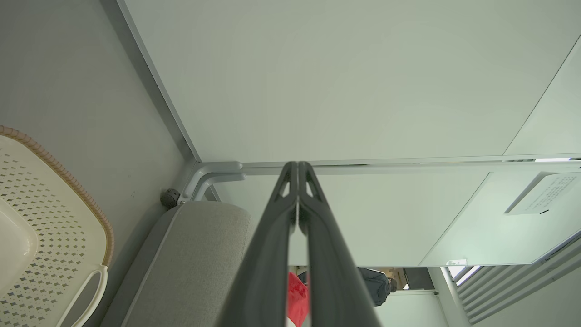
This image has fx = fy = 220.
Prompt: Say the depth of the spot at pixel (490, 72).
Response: 57.7 cm

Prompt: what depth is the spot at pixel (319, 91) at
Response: 64.5 cm

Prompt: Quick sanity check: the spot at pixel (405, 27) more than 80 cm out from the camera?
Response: Nope

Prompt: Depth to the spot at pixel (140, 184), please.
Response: 64.9 cm

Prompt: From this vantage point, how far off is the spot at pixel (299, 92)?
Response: 65.2 cm

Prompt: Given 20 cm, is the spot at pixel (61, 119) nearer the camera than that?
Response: Nope

